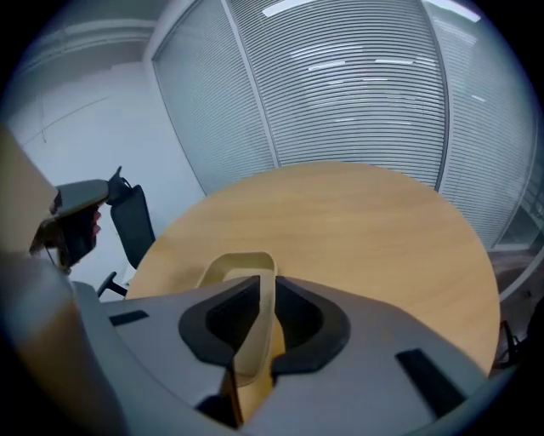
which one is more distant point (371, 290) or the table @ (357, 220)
The table @ (357, 220).

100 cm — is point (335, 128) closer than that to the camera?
Yes.

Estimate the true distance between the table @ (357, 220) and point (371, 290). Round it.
Approx. 15 cm.

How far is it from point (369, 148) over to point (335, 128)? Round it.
Approx. 22 cm.

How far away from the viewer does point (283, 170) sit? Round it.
Approx. 69 cm.

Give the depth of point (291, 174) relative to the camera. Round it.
Approx. 60 cm.

